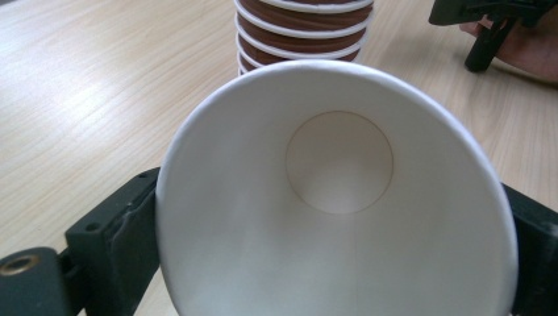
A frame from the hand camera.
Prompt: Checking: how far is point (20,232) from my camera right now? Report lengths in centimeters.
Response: roughly 18.0 cm

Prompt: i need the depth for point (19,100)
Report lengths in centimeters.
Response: roughly 24.8 cm

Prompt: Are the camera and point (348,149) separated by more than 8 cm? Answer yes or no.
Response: yes

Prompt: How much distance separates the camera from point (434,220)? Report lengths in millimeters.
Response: roughly 71 mm

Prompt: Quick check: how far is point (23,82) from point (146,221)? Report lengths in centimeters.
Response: roughly 29.7 cm

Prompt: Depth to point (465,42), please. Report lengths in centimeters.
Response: roughly 35.5 cm

